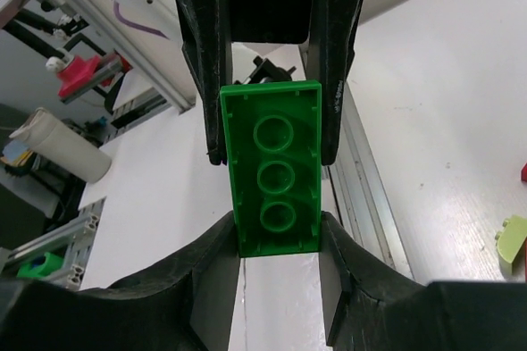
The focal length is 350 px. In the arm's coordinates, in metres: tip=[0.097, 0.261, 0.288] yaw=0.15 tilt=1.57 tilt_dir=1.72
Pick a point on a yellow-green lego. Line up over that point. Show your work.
Yellow-green lego: pixel (511, 238)
Where the gripper would land: (279, 219)
Error right in the image ≈ 0.113 m
Error up in the image ≈ 0.082 m, ignoring height (the point only appears below the landing spot because of the viewpoint)
Image right, in the arm's axes = (cos(yaw), sin(yaw)) = (cos(0.15), sin(0.15)) = (0.989, 0.149)
Image up, in the arm's axes = (-sin(yaw), cos(yaw)) = (-0.149, 0.989)
Move = error right * image right + error up * image up = 0.113 * (0.989, 0.149) + 0.082 * (-0.149, 0.989) = (0.100, 0.098) m
Target = tip + move = (0.097, 0.261) + (0.100, 0.098) = (0.197, 0.359) m
Length of the move = sqrt(0.100^2 + 0.098^2) = 0.140 m
Lined up before the move (within 0.02 m)? 0.140 >= 0.02, so no
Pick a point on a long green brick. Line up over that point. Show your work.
Long green brick: pixel (271, 119)
Where the gripper would land: (279, 219)
Error right in the image ≈ 0.021 m, ignoring height (the point only appears left of the landing spot because of the viewpoint)
Error up in the image ≈ 0.006 m
Image right, in the arm's axes = (cos(yaw), sin(yaw)) = (cos(0.15), sin(0.15)) = (0.989, 0.149)
Image up, in the arm's axes = (-sin(yaw), cos(yaw)) = (-0.149, 0.989)
Move = error right * image right + error up * image up = 0.021 * (0.989, 0.149) + 0.006 * (-0.149, 0.989) = (0.020, 0.009) m
Target = tip + move = (0.097, 0.261) + (0.020, 0.009) = (0.117, 0.270) m
Length of the move = sqrt(0.020^2 + 0.009^2) = 0.022 m
Lined up before the move (within 0.02 m)? 0.022 >= 0.02, so no
